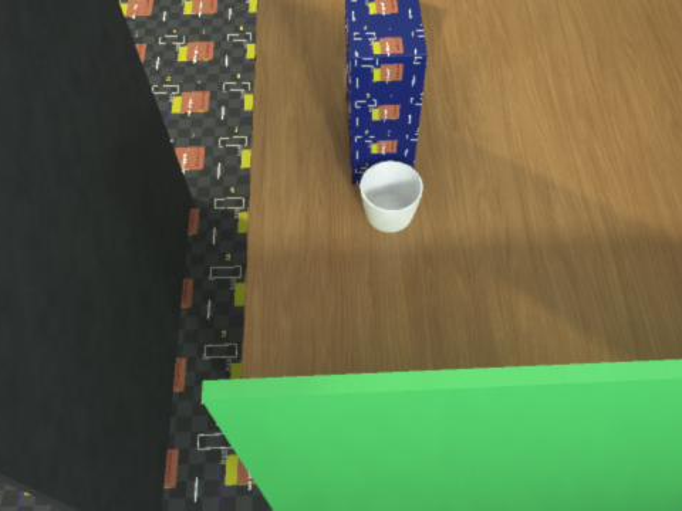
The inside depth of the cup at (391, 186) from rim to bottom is 64mm.
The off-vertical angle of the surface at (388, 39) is 90 degrees.
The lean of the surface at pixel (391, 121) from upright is 0 degrees.
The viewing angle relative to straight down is 30 degrees.
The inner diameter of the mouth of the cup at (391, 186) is 82mm.
